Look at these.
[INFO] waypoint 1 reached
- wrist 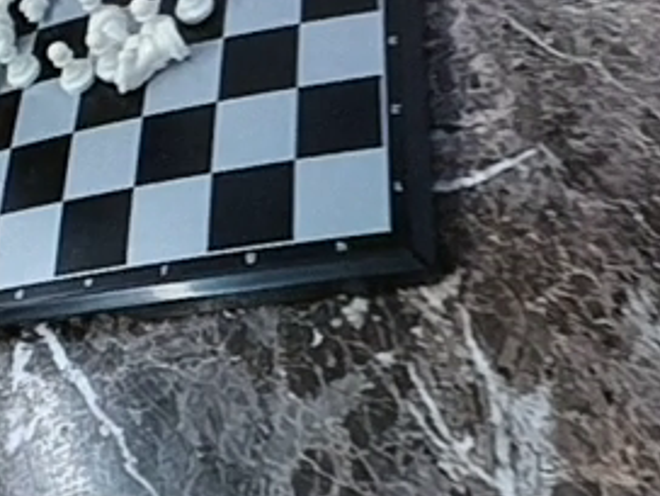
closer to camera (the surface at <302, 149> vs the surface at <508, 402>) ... surface at <508, 402>
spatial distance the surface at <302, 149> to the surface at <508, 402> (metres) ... 0.114
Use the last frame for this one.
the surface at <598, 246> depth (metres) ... 0.270
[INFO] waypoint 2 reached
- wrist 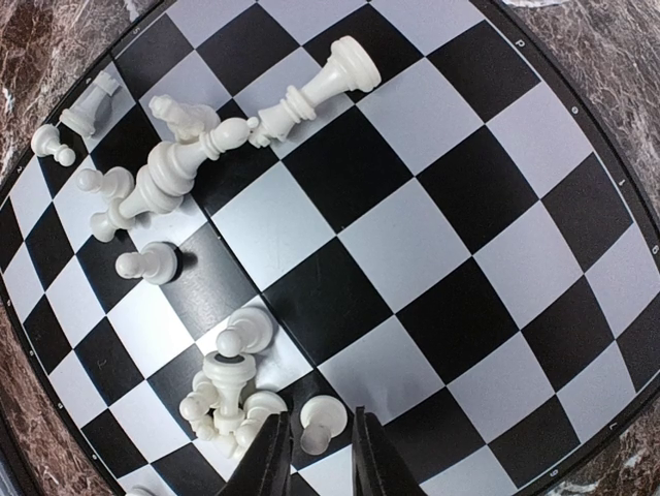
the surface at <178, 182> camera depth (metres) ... 0.107
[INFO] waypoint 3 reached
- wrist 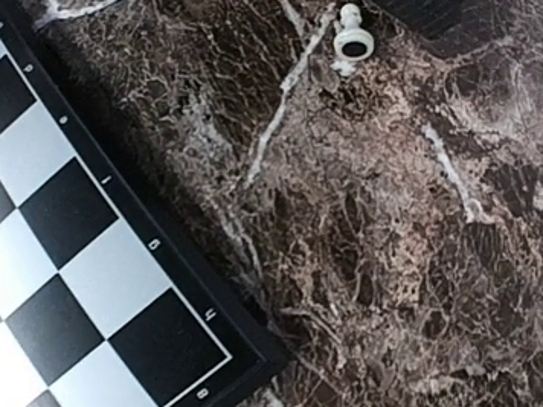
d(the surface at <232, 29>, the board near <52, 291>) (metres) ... 0.129
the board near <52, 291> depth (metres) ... 0.182
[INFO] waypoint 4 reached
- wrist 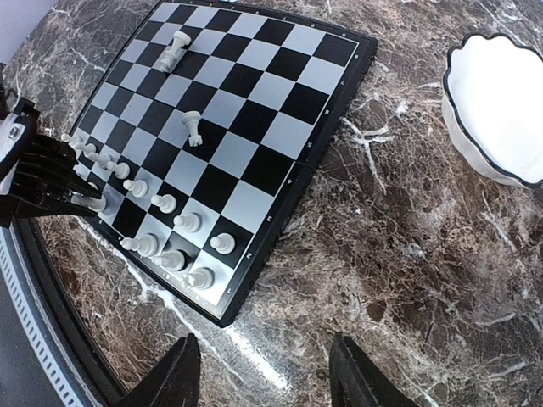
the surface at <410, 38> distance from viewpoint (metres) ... 0.232
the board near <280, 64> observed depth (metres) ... 0.239
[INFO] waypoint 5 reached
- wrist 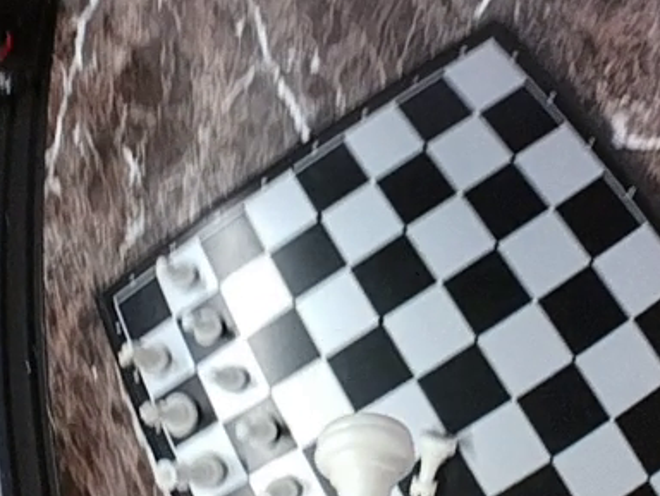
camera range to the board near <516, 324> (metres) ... 0.251
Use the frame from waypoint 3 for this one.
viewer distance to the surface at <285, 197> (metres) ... 0.199
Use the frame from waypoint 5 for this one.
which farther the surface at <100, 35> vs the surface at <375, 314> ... surface at <100, 35>
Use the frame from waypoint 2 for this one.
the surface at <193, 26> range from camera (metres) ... 0.121
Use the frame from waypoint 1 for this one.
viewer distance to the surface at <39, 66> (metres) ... 0.352
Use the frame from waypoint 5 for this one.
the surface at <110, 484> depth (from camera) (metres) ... 0.313
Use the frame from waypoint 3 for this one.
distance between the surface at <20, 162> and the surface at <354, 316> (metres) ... 0.143
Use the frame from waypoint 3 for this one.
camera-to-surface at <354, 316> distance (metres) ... 0.190
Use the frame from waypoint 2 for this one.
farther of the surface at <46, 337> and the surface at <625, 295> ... surface at <46, 337>
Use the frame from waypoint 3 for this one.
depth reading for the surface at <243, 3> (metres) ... 0.215
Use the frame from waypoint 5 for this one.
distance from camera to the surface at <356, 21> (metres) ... 0.349
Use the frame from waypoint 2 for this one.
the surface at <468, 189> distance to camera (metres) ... 0.107
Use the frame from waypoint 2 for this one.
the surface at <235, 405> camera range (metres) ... 0.109
